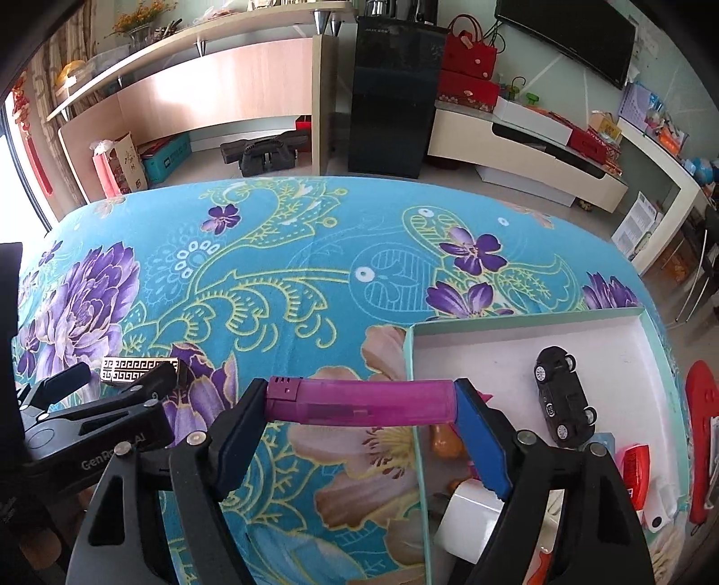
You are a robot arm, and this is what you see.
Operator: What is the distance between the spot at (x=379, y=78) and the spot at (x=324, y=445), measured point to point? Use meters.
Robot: 1.125 metres.
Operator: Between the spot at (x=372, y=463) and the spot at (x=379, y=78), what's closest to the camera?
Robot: The spot at (x=372, y=463).
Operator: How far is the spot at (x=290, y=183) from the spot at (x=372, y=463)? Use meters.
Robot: 0.281 metres.
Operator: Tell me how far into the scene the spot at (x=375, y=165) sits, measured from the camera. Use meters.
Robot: 1.089 metres.
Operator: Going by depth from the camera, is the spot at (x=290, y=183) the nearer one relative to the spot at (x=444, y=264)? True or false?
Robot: False.
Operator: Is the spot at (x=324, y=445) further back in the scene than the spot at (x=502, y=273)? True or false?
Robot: False.
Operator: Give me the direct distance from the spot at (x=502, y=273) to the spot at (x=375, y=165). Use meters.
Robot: 1.050 metres.
